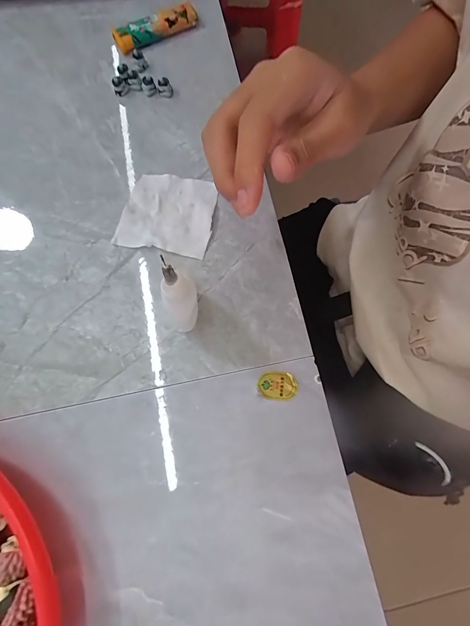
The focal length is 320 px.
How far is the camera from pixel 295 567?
0.664 ft

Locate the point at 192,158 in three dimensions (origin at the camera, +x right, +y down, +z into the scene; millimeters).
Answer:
(-36, -129, 264)

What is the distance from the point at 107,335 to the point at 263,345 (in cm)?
11.0

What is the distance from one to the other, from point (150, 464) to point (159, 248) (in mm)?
150

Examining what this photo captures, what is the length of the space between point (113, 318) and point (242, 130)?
0.150 meters

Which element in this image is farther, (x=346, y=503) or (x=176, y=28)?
(x=176, y=28)

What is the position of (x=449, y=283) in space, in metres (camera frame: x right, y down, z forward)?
(0.164, -0.024, 0.252)

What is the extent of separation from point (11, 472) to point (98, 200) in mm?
198

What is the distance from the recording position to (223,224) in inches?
9.87

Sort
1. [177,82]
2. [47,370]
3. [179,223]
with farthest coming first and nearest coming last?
[177,82], [179,223], [47,370]

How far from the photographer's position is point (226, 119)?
163mm

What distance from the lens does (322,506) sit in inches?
8.31

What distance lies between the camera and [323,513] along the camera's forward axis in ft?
0.689

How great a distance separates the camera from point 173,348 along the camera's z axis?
0.228 m

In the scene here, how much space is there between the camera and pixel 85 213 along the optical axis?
248 millimetres

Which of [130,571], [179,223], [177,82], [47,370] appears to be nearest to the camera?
[130,571]

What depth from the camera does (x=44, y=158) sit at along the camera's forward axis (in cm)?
25.5

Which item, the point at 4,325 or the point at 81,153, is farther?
the point at 81,153

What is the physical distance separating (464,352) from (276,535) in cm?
17.3

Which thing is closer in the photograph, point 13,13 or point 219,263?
point 219,263

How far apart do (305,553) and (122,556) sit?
110 mm

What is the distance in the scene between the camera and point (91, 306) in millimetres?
231

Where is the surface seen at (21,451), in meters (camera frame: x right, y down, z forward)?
(-0.138, 0.089, 0.208)
